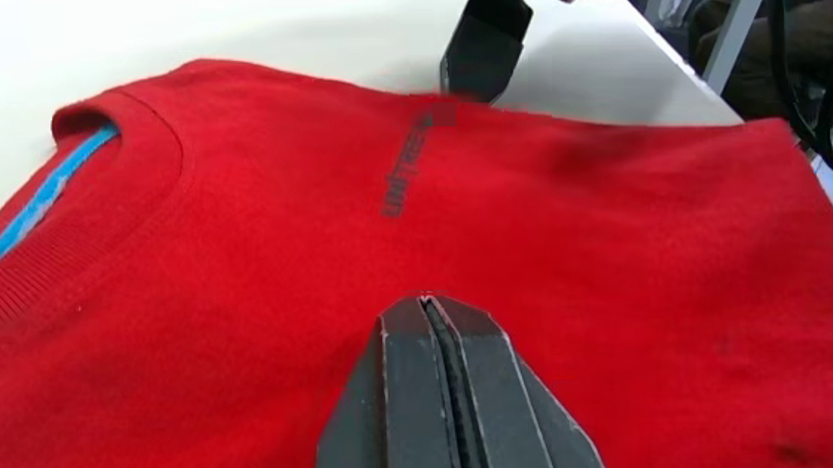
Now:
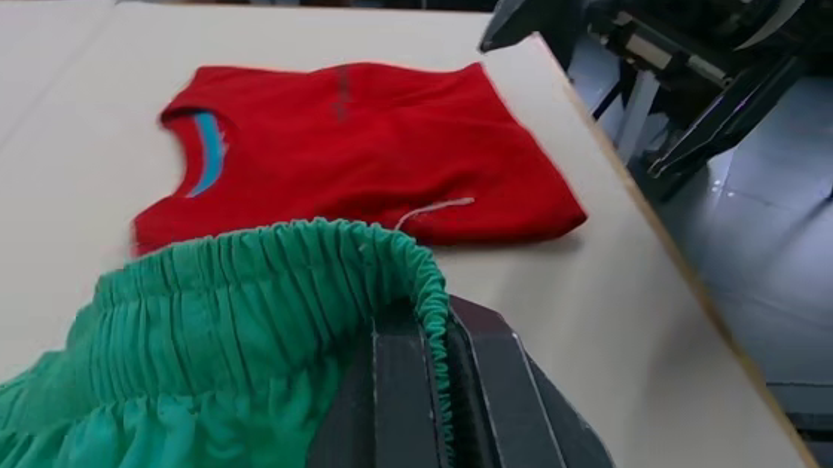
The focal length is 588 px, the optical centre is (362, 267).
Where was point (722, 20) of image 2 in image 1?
out of view
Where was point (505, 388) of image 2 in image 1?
on the gripper
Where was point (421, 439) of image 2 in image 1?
on the gripper
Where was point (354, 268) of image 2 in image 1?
moved
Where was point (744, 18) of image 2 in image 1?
out of view
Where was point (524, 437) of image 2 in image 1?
on the gripper
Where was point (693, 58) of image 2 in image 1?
out of view
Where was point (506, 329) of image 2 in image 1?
on the gripper
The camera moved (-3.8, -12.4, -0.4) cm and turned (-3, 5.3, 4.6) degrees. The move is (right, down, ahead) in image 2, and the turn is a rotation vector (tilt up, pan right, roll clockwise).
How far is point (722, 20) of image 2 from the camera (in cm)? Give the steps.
Same point in image 1: out of view, so can't triangulate
Estimated depth ≈ 20.8 cm
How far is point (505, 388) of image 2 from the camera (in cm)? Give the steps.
Same point in image 1: it moves with the camera, so can't triangulate
Estimated depth ≈ 6.6 cm
